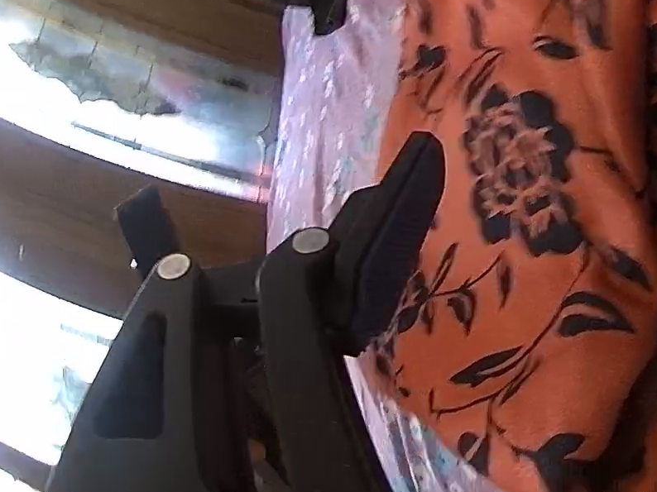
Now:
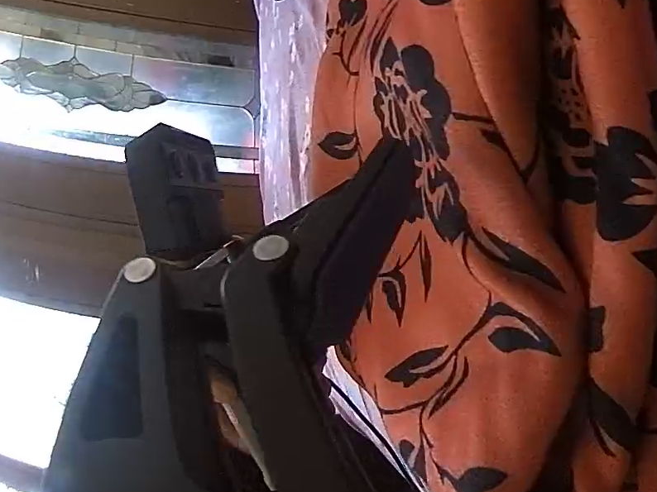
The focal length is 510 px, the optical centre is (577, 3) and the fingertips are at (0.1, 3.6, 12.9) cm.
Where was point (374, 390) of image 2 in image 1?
[428, 396]
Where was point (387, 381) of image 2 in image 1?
[450, 384]
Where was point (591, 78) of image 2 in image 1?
out of view
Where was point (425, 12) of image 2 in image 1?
[549, 64]
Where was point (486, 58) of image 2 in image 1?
[613, 105]
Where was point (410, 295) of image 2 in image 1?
[481, 307]
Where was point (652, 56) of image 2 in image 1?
out of view
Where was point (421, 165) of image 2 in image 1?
[515, 193]
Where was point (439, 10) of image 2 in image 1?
[566, 64]
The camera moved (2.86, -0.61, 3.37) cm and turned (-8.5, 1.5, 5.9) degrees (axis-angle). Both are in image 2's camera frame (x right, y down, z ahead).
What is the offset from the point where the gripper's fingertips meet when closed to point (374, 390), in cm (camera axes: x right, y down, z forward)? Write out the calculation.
Match in image 1: (428, 396)
Lens distortion: too large to triangulate
Estimated depth: about 12.7 cm
Right of the camera: about -7.0 cm
Down from the camera: about 13.3 cm
Offset = (right, down, depth) - fingertips = (-7.0, 13.3, 12.7) - (0.1, 3.6, 12.9) = (-7.1, 9.7, -0.2) cm
Between the fingers? no
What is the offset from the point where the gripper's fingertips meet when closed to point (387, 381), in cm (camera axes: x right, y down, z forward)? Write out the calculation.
Match in image 1: (450, 384)
Lens distortion: too large to triangulate
Estimated depth: about 12.3 cm
Right of the camera: about -6.2 cm
Down from the camera: about 12.3 cm
Offset = (right, down, depth) - fingertips = (-6.2, 12.3, 12.3) - (0.1, 3.6, 12.9) = (-6.3, 8.7, -0.6) cm
Between the fingers? no
